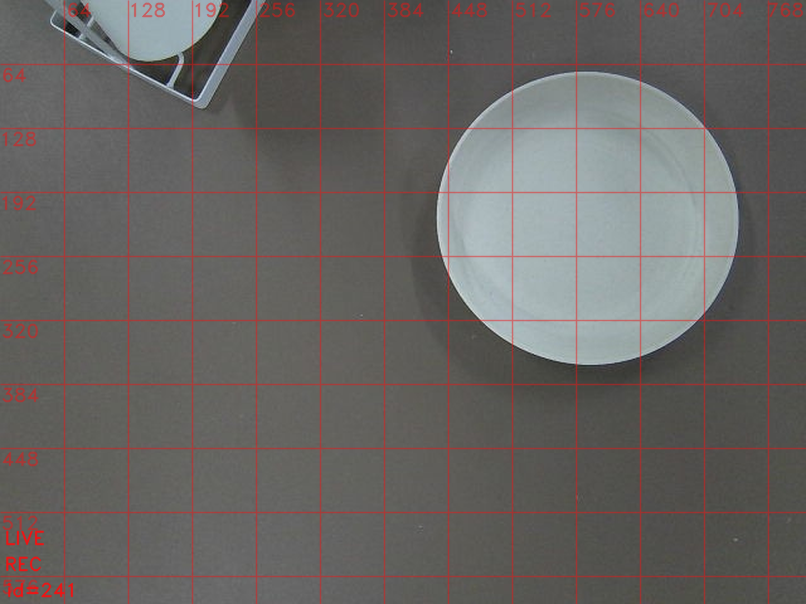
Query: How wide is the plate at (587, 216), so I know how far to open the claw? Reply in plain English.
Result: My estimate is 20.6 centimeters.
